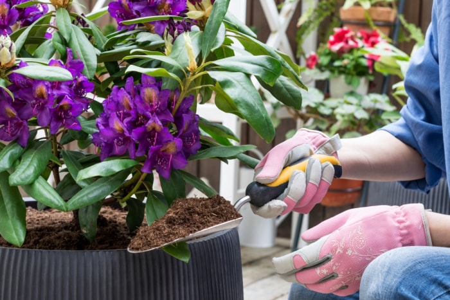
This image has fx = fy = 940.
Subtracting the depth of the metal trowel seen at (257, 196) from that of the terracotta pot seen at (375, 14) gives 1.26 m.
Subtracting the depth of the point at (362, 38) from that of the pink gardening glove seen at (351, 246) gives -1.19 m.
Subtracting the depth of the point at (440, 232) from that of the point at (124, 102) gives -0.18 m.
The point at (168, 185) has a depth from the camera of 1.12 m.
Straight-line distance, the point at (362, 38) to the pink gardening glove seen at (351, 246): 1.28 m.
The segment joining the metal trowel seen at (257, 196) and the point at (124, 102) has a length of 0.24 m.
